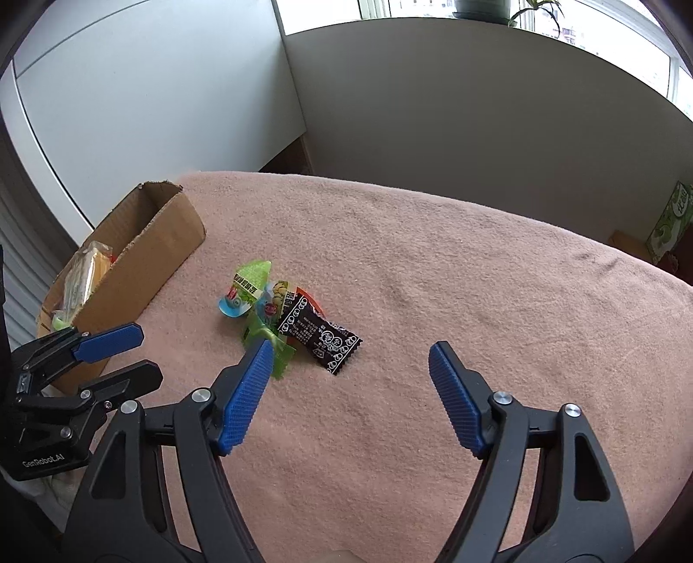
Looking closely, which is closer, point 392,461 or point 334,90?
point 392,461

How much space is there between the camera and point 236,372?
3.41 inches

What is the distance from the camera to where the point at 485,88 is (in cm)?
41.4

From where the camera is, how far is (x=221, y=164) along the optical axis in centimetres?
50.3

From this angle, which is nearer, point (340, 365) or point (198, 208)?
point (340, 365)

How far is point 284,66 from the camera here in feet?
1.77

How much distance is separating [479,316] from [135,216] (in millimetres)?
429

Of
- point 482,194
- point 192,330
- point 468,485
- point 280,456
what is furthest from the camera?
point 482,194

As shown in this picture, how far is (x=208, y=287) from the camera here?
0.21m

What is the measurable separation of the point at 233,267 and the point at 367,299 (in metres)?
0.12

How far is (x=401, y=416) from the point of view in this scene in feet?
0.43

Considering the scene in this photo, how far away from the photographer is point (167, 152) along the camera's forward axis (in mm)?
375

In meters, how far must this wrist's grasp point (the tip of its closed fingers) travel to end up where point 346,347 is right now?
0.03

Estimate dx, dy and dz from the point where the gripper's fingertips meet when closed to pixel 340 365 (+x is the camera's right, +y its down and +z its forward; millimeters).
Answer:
(-6, 19, 26)

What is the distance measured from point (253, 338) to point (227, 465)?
0.09 metres

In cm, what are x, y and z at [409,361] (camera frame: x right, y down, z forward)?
(3.7, 5.3, 15.0)

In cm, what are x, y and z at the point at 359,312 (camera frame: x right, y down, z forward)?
(0.8, 2.6, 17.7)

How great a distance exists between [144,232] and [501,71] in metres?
0.66

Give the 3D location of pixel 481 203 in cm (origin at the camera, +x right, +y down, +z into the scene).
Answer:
(36.5, -19.1, 64.8)

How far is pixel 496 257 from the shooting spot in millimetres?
183

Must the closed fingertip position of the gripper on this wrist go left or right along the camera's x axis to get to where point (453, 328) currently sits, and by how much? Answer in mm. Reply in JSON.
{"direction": "right", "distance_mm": 66}

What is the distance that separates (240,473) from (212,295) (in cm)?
14.7

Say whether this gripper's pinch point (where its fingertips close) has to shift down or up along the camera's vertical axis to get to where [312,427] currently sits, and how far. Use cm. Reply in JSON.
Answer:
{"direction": "down", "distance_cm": 5.2}

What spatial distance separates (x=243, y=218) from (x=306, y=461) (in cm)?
23.4

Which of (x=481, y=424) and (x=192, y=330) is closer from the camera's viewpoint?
(x=481, y=424)

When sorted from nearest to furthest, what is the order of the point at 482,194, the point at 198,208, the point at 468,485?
the point at 468,485
the point at 198,208
the point at 482,194

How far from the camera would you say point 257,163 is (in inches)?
23.63
